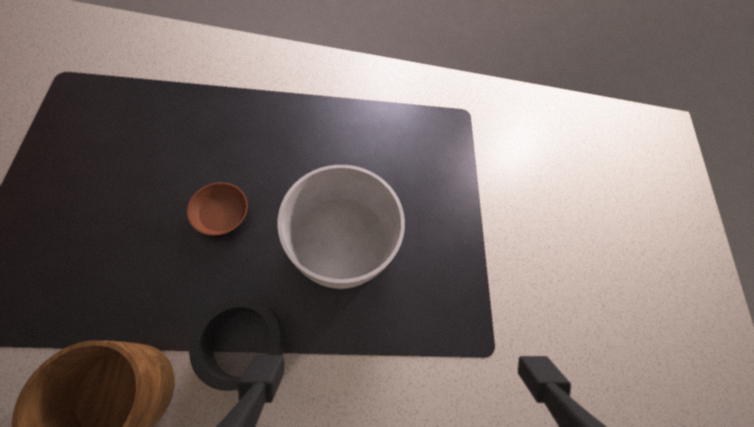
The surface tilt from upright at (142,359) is 1 deg.
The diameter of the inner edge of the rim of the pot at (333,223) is 14.2 centimetres.
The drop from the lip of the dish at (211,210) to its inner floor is 1.4 centimetres.
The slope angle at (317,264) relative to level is 0 deg.
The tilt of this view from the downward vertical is 23 deg.
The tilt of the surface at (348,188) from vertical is 6 deg.
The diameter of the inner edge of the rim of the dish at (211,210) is 7.4 centimetres.
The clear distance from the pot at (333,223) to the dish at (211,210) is 6.4 centimetres.
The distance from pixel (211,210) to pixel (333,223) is 17.2 centimetres.
